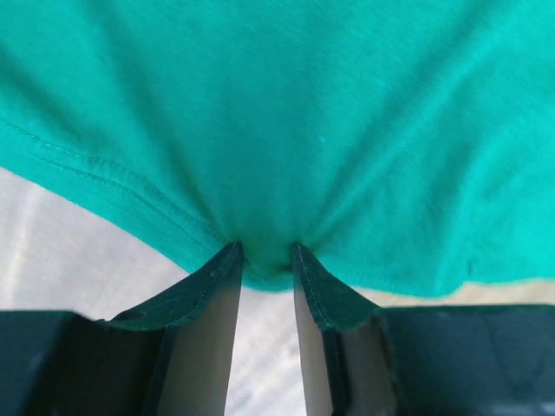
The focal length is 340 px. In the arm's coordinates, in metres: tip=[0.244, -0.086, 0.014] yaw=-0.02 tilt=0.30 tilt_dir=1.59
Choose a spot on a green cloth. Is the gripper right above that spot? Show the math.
Green cloth: at (376, 133)
Spot straight below the gripper: (266, 247)
Gap right in the image ~ 0.042 m
Gap up in the image ~ 0.052 m
Image right, in the arm's axes = (cos(yaw), sin(yaw)) = (cos(-0.02), sin(-0.02)) = (1.000, -0.020)
Image up, in the arm's axes = (-sin(yaw), cos(yaw)) = (0.020, 1.000)
Move = gap right * image right + gap up * image up = 0.042 * (1.000, -0.020) + 0.052 * (0.020, 1.000) = (0.043, 0.051) m
Goal = tip + move = (0.244, -0.086) + (0.043, 0.051) = (0.287, -0.035) m
Distance to move = sqrt(0.043**2 + 0.051**2) = 0.067 m
Lined up (within 0.02 m)? 0.067 >= 0.02, so no
